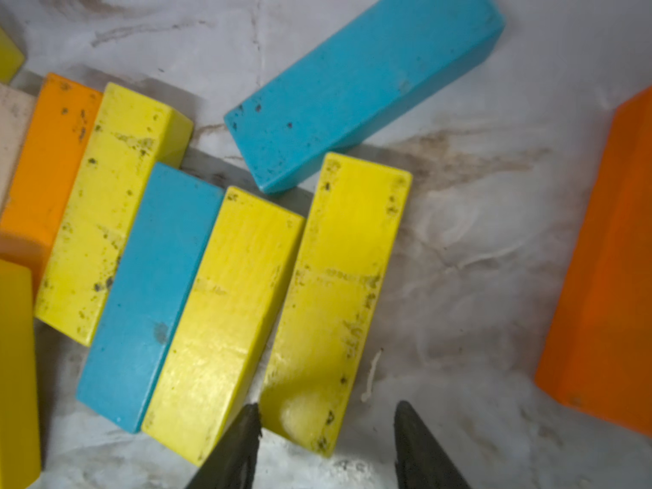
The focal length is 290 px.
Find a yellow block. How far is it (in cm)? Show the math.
Location: (336, 289)
Edge pixels: (291, 441), (370, 162)
Size in the image = √((370 - 291)² + (441 - 162)²) = 290 px
Physical size ≈ 9.0 cm
Depth = focal length × physical size / size in the image = 290 × 9.0 / 290 = 9.0 cm
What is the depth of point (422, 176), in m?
0.104
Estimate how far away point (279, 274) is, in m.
0.099
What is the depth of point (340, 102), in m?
0.096
